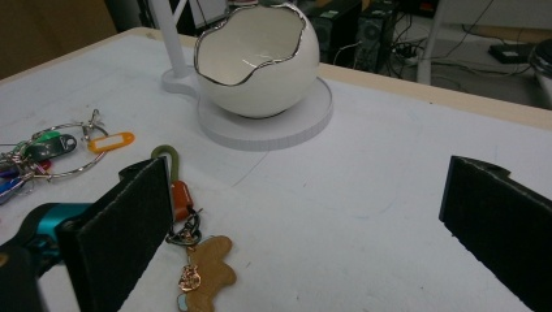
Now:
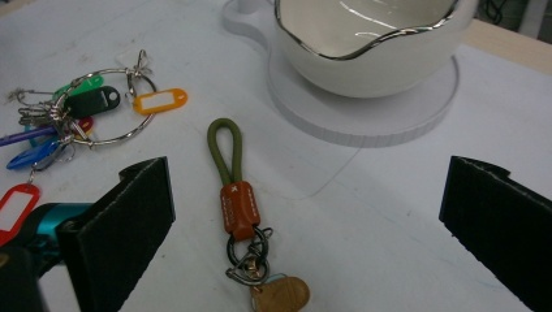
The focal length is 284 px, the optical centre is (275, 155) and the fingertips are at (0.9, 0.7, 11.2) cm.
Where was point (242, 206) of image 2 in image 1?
[179, 196]
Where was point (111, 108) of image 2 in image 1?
[68, 151]
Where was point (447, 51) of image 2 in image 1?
[308, 76]
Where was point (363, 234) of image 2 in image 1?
[272, 202]
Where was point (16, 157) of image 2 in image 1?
out of view
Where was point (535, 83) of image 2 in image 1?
[384, 99]
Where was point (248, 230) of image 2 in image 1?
[183, 213]
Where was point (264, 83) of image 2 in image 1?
[196, 121]
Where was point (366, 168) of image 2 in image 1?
[273, 162]
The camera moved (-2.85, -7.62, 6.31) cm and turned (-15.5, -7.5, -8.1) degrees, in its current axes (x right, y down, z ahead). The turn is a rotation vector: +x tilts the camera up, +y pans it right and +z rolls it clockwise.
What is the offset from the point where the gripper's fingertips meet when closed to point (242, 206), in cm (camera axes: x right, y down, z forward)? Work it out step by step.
In image 1: (179, 196)
Lens distortion: small
Without the rotation = (179, 196) rotated by (15.5, 7.5, 8.1) degrees = (219, 108)
Parallax in y = 108 - 206 = -98 px
Pixels from centre = 108 - 155 = -47 px
Depth = (focal length · move down - pixels from centre · move ahead) / parallax = (284 · (-7.62) - (-47) · 6.31) / (-98) = (-2164.08 - (-296.57)) / (-98) = -1867.51 / (-98) = 19.1 cm
Right of the camera = (x - centre x) · depth / focal length = (242 - 275) · 19.1 / 284 = -2.2 cm
Down from the camera = (y - centre y) · depth / focal length = (206 - 155) · 19.1 / 284 = 3.4 cm
Offset = (right, down, depth) - fingertips = (-2.2, 3.4, 19.1) - (0.9, 0.7, 11.2) = (-3.1, 2.7, 7.9) cm
Is that point where the fingertips would close? no
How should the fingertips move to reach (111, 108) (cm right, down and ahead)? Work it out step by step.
In image 1: (68, 151)
Lens distortion: small
Without the rotation = (68, 151) rotated by (15.5, 7.5, 8.1) degrees = (119, 49)
Parallax in y = 49 - 108 = -59 px
Pixels from centre = 49 - 155 = -106 px
Depth = (focal length · move down - pixels from centre · move ahead) / parallax = (284 · (-7.62) - (-106) · 6.31) / (-59) = (-2164.08 - (-668.86)) / (-59) = -1495.22 / (-59) = 25.3 cm
Right of the camera ≈ -14.8 cm
Down from the camera ≈ -4.2 cm
Offset = (right, down, depth) - fingertips = (-14.8, -4.2, 25.3) - (0.9, 0.7, 11.2) = (-15.7, -4.9, 14.1) cm
Is that point where the fingertips would close? no
